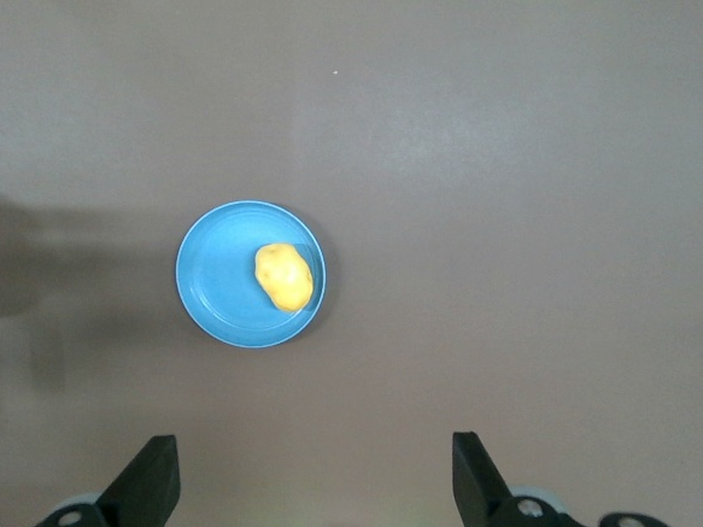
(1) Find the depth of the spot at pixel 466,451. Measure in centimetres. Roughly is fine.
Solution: 13 centimetres.
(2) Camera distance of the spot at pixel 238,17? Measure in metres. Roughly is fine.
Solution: 0.59 metres.
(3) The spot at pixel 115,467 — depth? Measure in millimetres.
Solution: 688 millimetres.
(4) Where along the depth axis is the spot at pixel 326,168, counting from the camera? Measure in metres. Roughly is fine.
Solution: 0.62 metres.
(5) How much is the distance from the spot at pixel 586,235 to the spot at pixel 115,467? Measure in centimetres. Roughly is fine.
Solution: 76 centimetres.
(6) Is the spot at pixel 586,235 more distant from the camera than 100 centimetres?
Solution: No.
